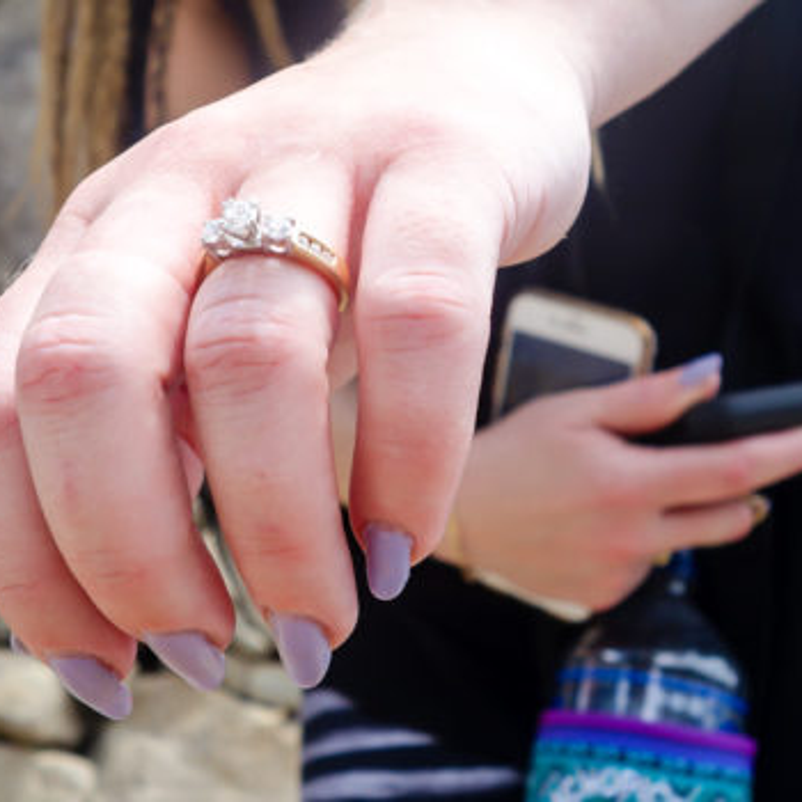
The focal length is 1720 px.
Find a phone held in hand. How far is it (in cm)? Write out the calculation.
Pixel: (557, 367)
Edge pixels: (523, 601), (576, 299)
Size in the image = √((576 − 523)² + (601 − 299)²) = 307 px
Actual size ≈ 10.5 cm
Distance = focal length × actual size / size in the image = 1720 × 10.5 / 307 = 58.8 cm
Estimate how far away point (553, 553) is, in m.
0.567
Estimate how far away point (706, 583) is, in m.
0.586
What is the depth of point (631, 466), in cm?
55.2
